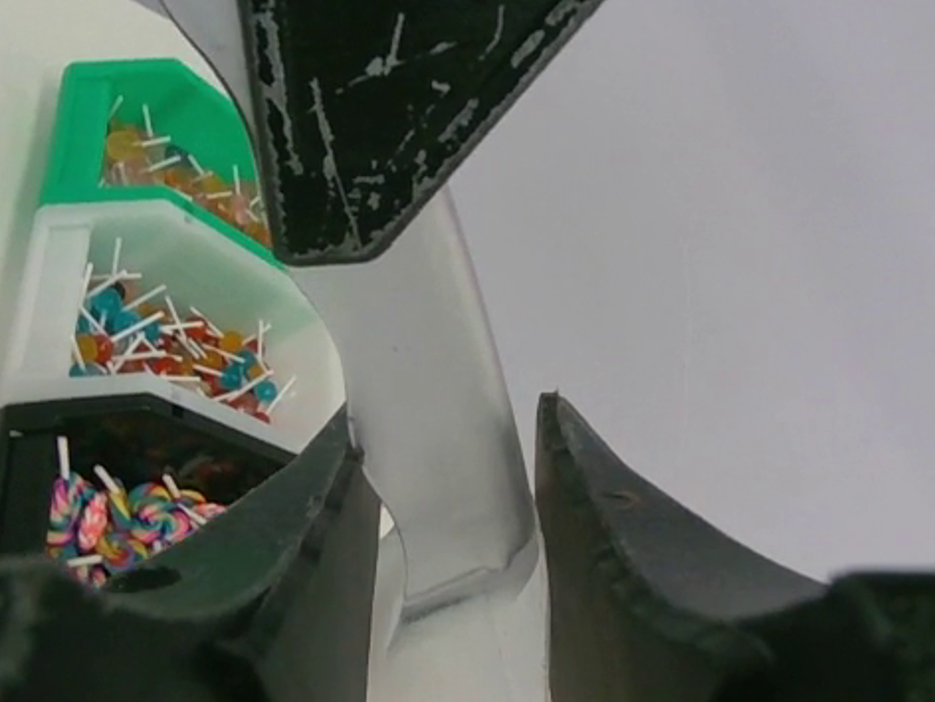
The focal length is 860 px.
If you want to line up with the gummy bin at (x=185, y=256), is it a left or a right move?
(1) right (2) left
2

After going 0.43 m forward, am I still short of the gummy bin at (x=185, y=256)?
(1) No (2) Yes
1

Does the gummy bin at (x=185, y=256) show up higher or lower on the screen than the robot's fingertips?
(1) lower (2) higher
2

